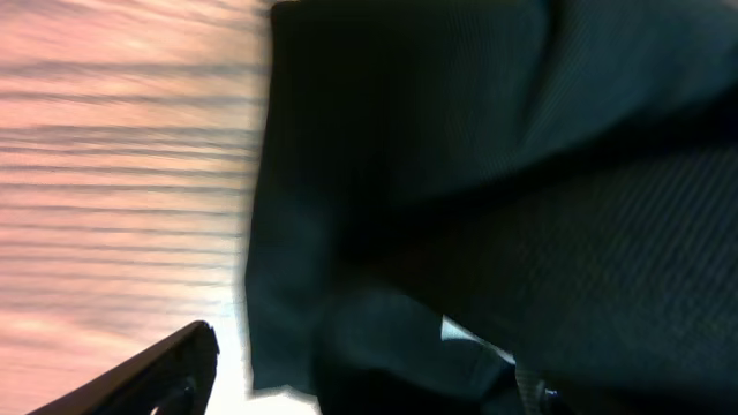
Given the wrist camera frame, should the end effector be moved up or down to point directly at the dark fabric at (498, 172)? Reply in plain English.
=> Judging by the wrist camera, the tool tip reaches alignment with the dark fabric at (498, 172) by moving up.
In this picture, how far from the camera is the dark fabric at (498, 172)? Reply in plain English.
=> The depth at the dark fabric at (498, 172) is 12.8 cm.
Is the dark fabric at (498, 172) on the left or right of the gripper as seen in the photo? Reply in plain English.
=> Relative to the end effector, the dark fabric at (498, 172) falls on the right.
